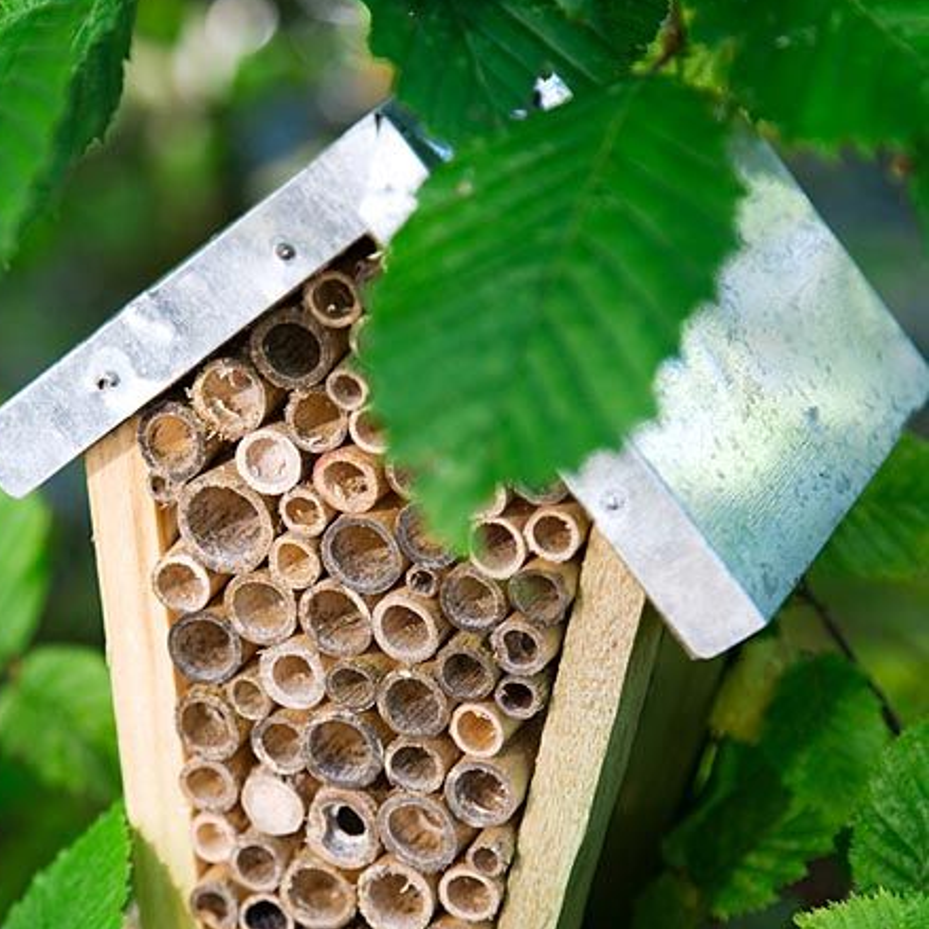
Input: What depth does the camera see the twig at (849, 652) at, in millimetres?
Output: 564
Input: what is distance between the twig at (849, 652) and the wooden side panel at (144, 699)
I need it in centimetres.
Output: 15.5
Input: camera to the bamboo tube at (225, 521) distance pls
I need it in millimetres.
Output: 501
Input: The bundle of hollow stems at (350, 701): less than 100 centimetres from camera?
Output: Yes
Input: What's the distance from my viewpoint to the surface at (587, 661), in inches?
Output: 18.6
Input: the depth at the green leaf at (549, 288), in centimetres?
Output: 37.7
